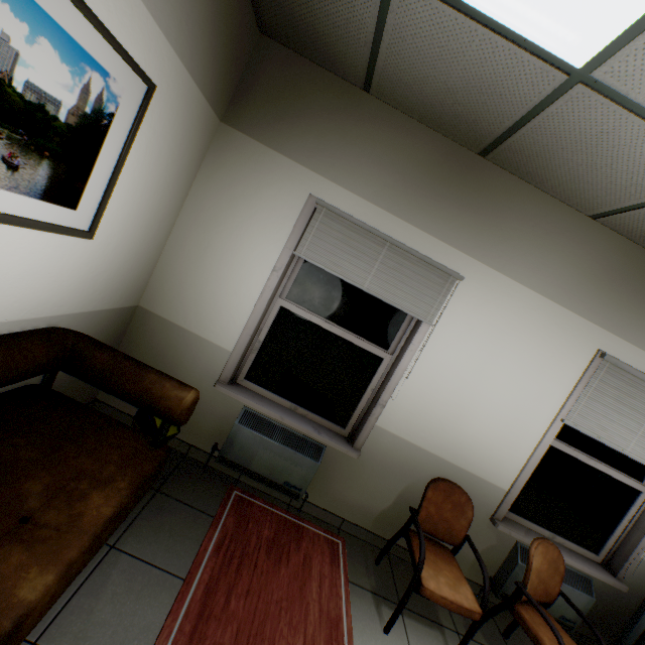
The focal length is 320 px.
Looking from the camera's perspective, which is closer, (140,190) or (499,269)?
(140,190)

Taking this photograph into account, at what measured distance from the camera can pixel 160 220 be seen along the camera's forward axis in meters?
2.38

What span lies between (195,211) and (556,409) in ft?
11.3

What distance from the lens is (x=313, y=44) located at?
2225mm

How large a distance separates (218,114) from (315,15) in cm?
92

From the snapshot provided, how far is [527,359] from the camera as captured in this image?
271 centimetres

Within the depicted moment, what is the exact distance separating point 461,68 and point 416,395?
2.26 m

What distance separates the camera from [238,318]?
268 cm

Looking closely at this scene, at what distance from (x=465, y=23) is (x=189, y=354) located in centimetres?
275

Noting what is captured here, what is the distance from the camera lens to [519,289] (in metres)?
2.63

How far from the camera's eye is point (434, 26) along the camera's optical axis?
5.40ft

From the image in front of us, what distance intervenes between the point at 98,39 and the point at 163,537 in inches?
103

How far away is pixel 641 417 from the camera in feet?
8.91

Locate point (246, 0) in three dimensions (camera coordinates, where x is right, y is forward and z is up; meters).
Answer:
(-0.49, 2.08, 2.08)

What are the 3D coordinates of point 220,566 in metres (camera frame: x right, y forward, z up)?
(-0.46, 1.46, -1.11)

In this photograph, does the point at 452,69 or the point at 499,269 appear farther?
the point at 499,269

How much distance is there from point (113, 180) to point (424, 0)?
70.9 inches

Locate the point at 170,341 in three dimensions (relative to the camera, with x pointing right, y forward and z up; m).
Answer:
(-1.27, 2.71, -0.16)

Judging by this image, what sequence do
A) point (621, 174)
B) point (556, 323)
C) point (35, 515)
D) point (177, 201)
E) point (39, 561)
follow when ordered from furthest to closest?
point (556, 323)
point (177, 201)
point (621, 174)
point (35, 515)
point (39, 561)

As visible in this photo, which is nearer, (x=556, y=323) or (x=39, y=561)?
(x=39, y=561)

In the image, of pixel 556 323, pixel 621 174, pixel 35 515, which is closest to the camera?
pixel 35 515

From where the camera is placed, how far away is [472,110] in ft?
6.79

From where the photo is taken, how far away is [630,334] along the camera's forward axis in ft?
8.77
